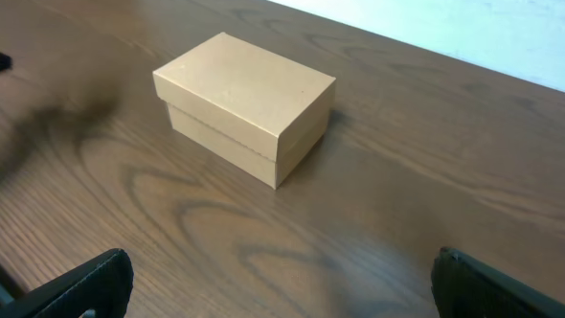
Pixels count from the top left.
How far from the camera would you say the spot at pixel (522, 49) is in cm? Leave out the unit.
57.8
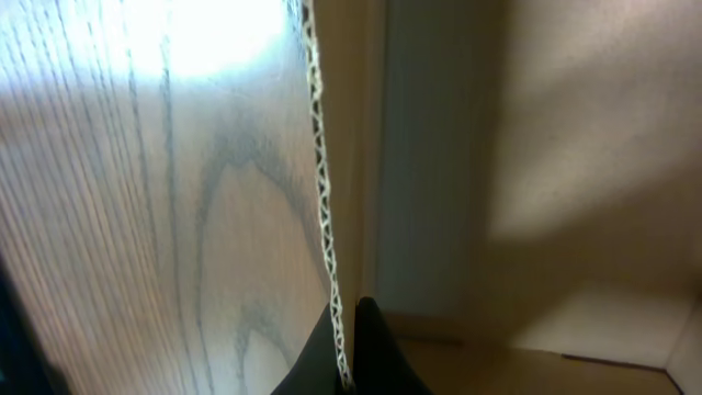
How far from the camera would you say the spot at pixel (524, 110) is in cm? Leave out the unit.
12.4
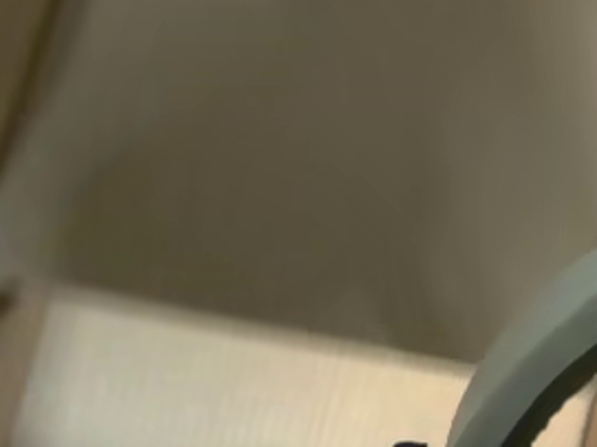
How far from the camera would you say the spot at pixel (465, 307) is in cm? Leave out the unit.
23.4
